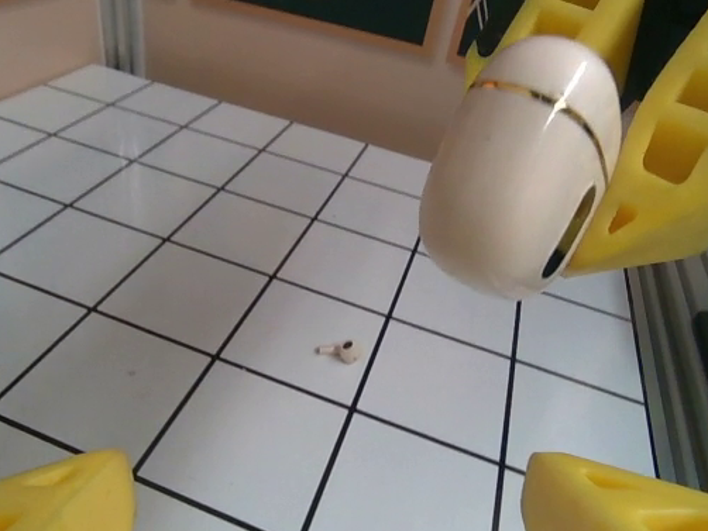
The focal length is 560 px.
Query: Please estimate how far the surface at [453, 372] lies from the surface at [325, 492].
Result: 14.0 cm
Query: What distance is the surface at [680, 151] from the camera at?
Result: 11.6 cm
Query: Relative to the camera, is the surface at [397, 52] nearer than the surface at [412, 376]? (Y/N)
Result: N
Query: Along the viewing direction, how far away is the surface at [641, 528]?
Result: 6.7 cm
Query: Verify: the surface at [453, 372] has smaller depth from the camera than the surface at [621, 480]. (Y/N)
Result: N
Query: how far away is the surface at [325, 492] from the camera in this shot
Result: 31.6 cm
